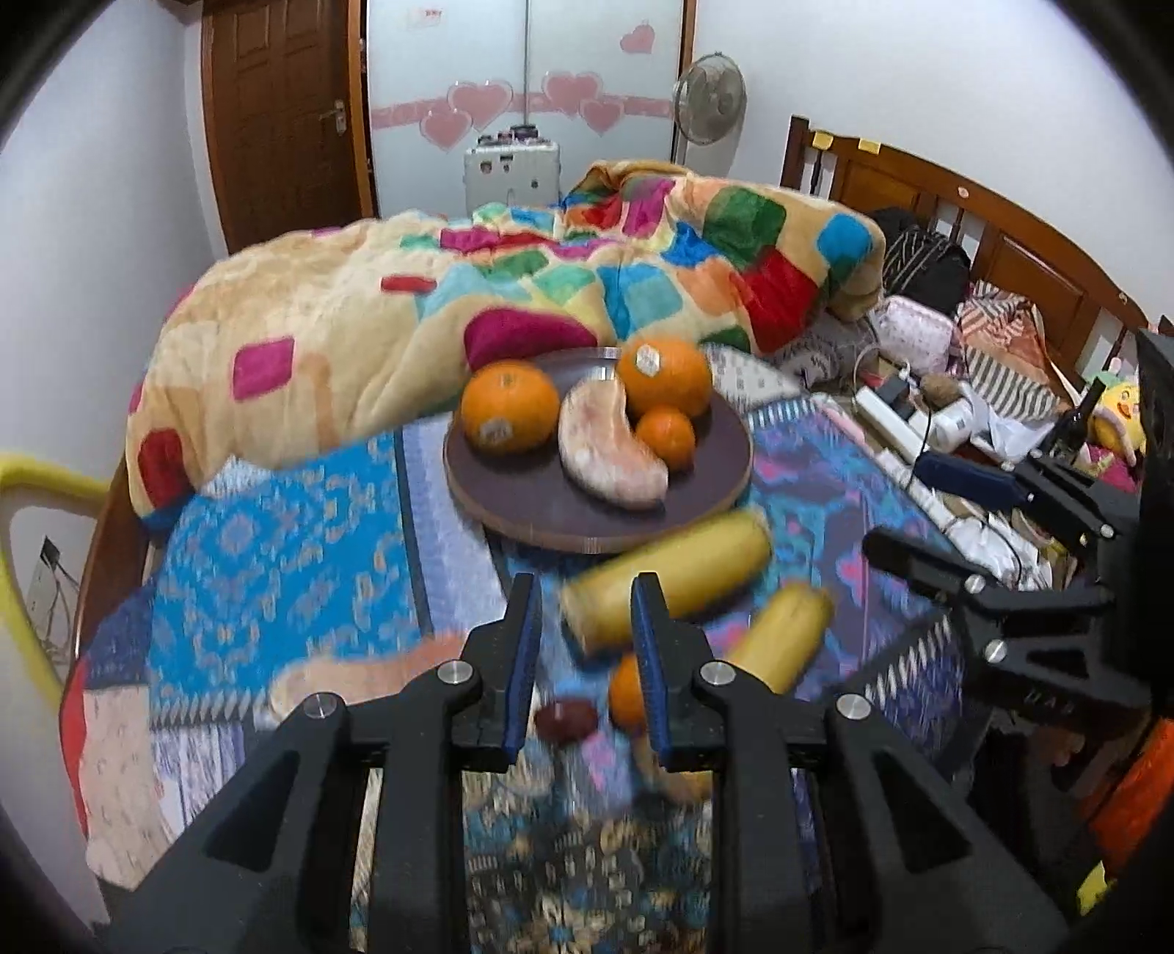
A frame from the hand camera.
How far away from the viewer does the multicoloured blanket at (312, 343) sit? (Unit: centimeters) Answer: It's roughly 44.8 cm from the lens.
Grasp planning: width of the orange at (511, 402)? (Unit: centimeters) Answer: About 6.0 cm across.
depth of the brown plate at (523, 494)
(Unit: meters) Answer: Roughly 0.259 m from the viewpoint.
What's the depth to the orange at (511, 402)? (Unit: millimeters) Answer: It's roughly 257 mm from the lens.
